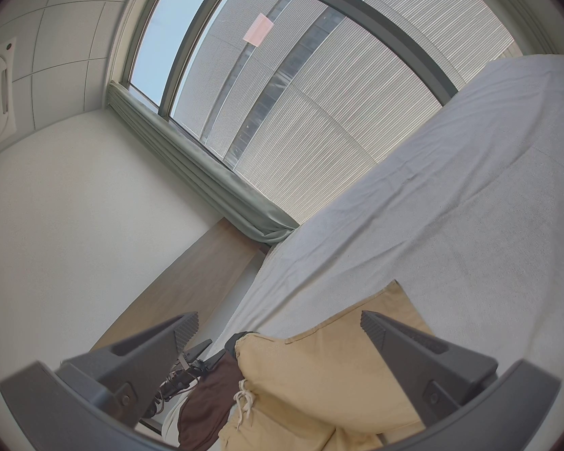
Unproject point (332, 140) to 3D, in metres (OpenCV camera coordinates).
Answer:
(0.320, -0.537, 1.023)

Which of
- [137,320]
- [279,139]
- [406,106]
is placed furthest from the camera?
[279,139]

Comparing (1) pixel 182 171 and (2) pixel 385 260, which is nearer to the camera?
(2) pixel 385 260

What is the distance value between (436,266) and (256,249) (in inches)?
49.23

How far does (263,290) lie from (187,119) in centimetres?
150.8

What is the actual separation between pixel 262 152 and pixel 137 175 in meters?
1.081

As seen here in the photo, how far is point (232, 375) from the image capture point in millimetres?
412

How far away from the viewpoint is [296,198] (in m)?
1.316

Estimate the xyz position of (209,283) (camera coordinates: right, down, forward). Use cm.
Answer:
(-46.4, 37.0, 104.2)

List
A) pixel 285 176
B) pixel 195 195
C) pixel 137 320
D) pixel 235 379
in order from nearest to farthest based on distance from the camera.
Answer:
pixel 235 379 < pixel 137 320 < pixel 285 176 < pixel 195 195

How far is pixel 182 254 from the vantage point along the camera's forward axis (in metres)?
1.075

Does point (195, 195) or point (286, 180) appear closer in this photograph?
point (286, 180)

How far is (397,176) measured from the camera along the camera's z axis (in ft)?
1.865

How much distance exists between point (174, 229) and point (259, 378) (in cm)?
116.9

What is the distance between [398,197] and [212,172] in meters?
1.210

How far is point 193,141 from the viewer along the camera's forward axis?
51.69 inches

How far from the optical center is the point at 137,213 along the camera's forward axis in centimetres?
103.4

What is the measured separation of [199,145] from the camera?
1.334 meters

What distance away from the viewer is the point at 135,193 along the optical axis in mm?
1098

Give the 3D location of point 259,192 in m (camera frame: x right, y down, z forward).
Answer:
(-0.175, -0.251, 1.316)

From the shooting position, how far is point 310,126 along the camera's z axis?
3.341ft

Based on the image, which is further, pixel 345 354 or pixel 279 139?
pixel 279 139

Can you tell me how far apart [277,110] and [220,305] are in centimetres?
132.1
